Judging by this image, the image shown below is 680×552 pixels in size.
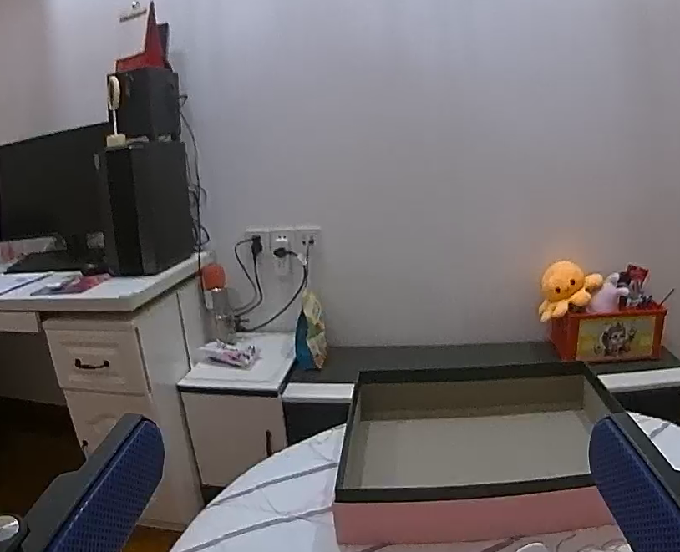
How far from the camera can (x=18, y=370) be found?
1924 millimetres

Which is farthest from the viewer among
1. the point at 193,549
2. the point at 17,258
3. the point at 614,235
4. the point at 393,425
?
the point at 17,258

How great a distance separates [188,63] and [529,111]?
106.4cm

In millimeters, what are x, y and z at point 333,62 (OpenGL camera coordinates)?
(-24, 631, -1434)

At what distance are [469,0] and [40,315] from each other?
148.5cm

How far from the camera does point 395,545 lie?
1.217ft

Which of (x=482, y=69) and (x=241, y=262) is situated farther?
(x=241, y=262)

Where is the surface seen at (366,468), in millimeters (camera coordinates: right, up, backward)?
(24, -187, -477)

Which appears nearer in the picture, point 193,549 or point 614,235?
point 193,549

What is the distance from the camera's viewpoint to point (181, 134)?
152.7cm

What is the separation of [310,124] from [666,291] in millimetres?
1257

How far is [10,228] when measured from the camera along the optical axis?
1541 millimetres

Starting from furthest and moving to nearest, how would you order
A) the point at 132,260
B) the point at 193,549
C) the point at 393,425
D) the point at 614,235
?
the point at 614,235 → the point at 132,260 → the point at 393,425 → the point at 193,549

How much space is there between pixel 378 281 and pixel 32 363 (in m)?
1.512

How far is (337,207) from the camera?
1530 mm

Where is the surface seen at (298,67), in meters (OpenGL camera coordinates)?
(-0.129, 0.623, -1.451)

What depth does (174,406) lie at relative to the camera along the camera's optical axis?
129.5 cm

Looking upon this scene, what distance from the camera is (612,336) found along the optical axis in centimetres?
129.4

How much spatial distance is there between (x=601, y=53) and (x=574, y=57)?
0.095 metres

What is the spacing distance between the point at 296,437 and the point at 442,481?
3.070ft

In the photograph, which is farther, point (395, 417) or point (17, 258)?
point (17, 258)

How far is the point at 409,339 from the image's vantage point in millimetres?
1594

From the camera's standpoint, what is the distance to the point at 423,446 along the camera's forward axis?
0.509 metres
